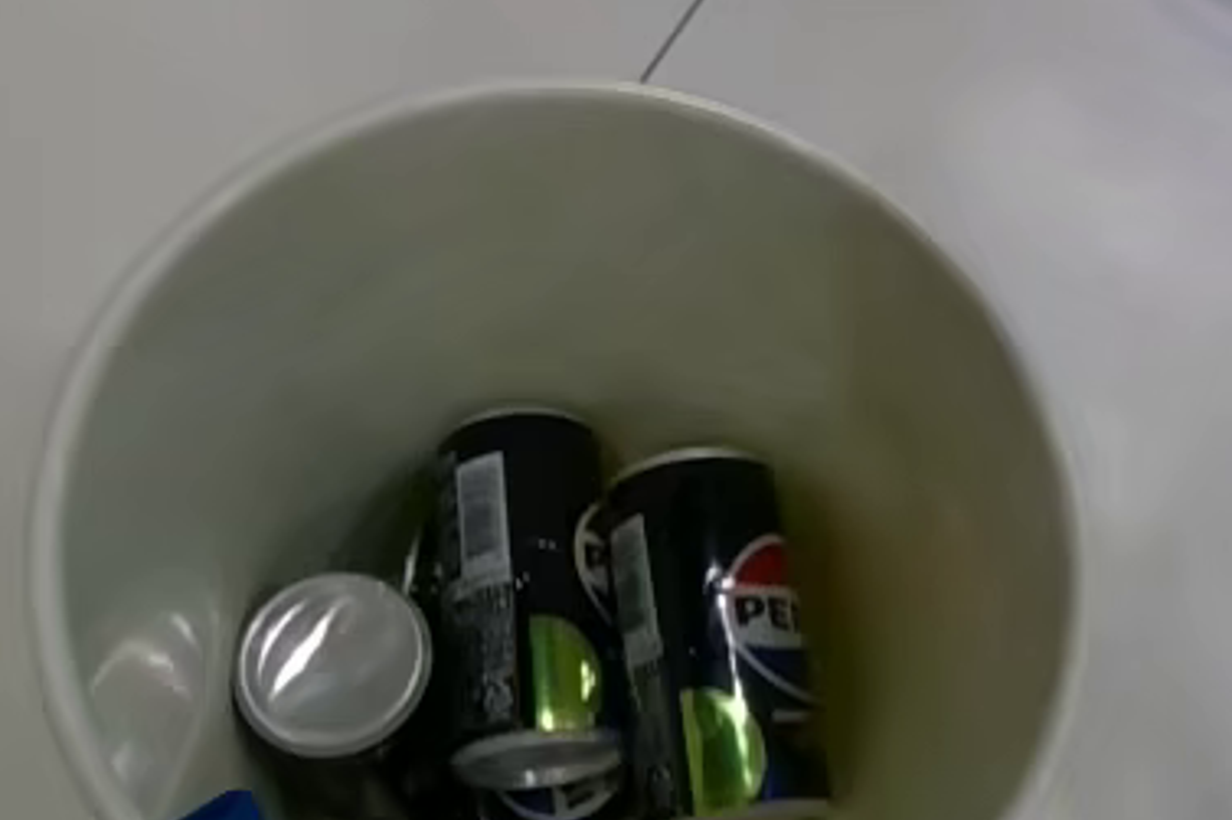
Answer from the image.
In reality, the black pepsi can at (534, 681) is 0.045 m wide.
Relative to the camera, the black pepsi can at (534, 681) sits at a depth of 0.324 m.
